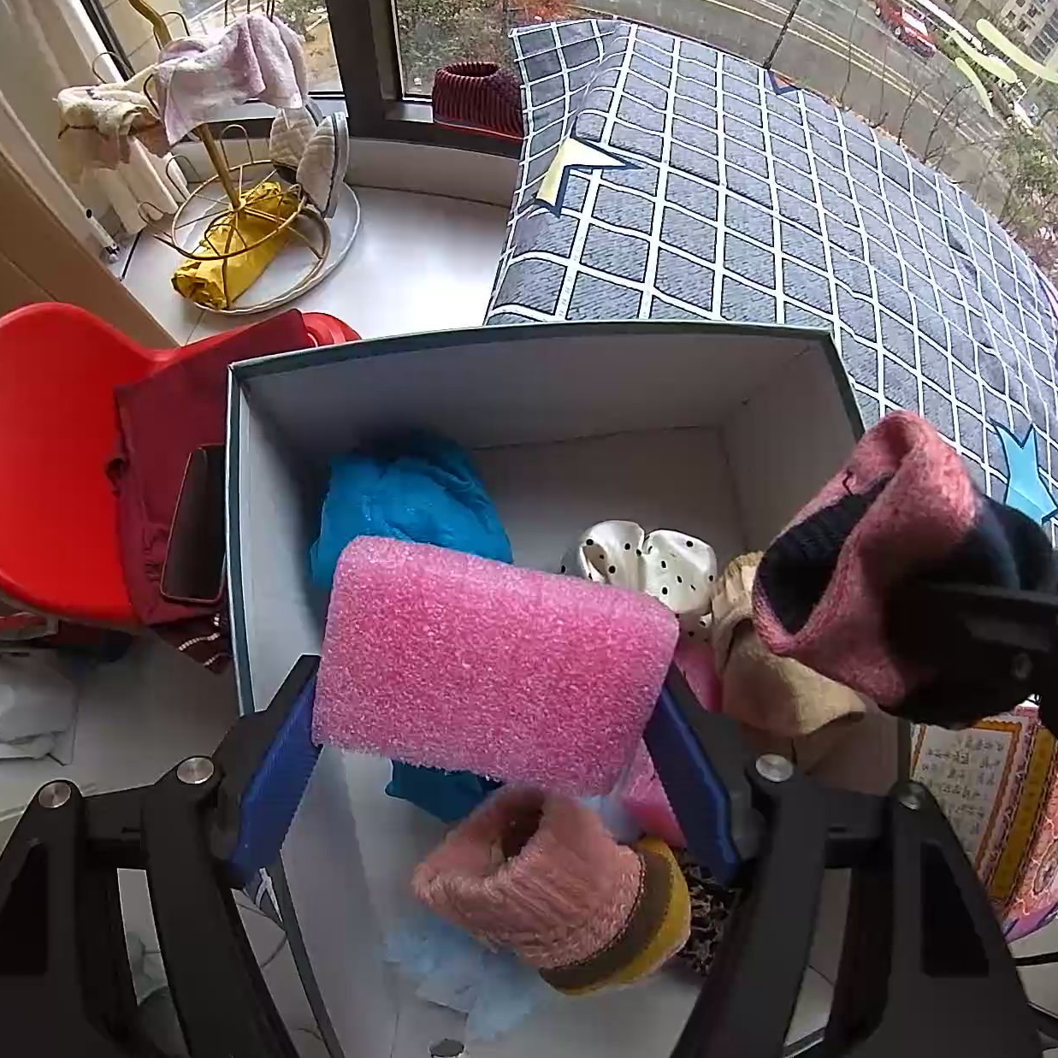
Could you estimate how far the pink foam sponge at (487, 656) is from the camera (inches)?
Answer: 4 inches
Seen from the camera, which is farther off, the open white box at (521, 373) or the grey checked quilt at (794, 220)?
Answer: The grey checked quilt
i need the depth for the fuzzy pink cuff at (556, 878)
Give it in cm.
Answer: 12 centimeters
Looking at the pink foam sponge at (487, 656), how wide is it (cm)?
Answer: 4 centimeters
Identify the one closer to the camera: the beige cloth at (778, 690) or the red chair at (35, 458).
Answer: The beige cloth
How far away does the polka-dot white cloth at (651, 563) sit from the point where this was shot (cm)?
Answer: 17 centimeters
